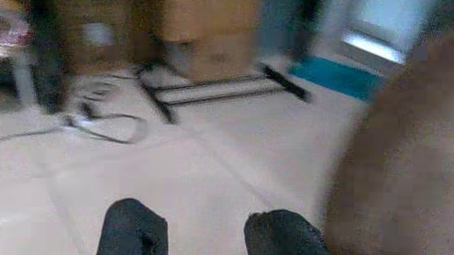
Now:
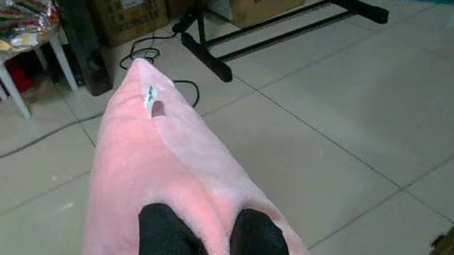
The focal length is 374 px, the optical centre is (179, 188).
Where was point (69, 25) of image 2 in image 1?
[35, 48]
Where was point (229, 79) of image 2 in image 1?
[174, 122]
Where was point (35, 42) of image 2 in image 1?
[0, 54]
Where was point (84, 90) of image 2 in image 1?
[39, 107]
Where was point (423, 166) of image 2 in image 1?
[316, 217]
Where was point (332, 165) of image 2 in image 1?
[245, 206]
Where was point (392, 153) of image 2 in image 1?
[294, 204]
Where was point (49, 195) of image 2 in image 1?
out of view
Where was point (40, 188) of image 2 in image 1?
out of view
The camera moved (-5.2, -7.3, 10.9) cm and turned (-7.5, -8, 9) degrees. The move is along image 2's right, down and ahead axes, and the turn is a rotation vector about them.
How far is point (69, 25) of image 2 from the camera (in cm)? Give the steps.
In image 1: (35, 48)
Lens distortion: small
Without the rotation = (35, 48) rotated by (7.5, 8, -9) degrees = (62, 19)
Disparity in x = 62 - 69 = -7 px, too small to triangulate
Depth by eye ≈ 117.6 cm
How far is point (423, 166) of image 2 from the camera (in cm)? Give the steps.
In image 1: (316, 217)
Lens distortion: small
Without the rotation = (316, 217) rotated by (7.5, 8, -9) degrees = (378, 141)
Disparity in x = 378 - 423 = -45 px
Pixels from centre = 378 - 179 = 199 px
Depth = (focal length · move right - pixels from centre · move ahead) / disparity = (374 · (-5.2) - 199 · 10.9) / (-45) = (-1944.8 - 2169.1) / (-45) = -4113.9 / (-45) = 91.4 cm
